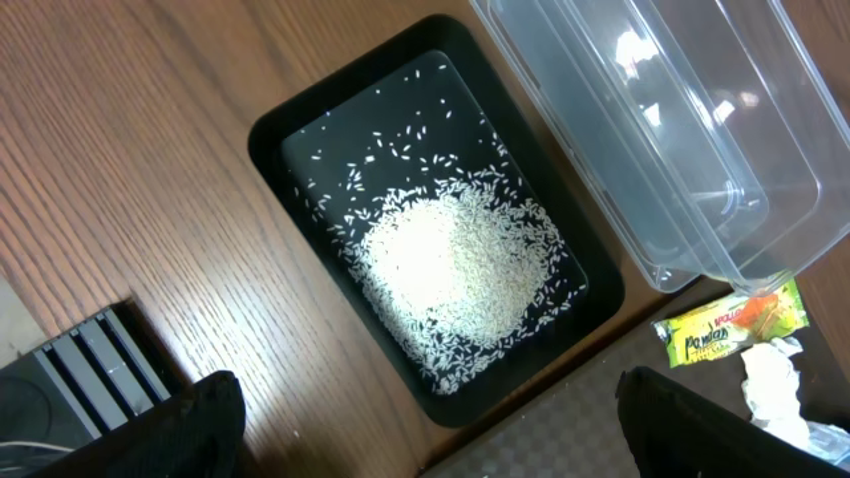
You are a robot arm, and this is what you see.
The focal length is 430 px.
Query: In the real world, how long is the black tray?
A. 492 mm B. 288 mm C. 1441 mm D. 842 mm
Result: B
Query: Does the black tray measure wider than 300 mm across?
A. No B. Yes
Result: A
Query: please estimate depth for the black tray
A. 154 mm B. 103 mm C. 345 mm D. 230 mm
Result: C
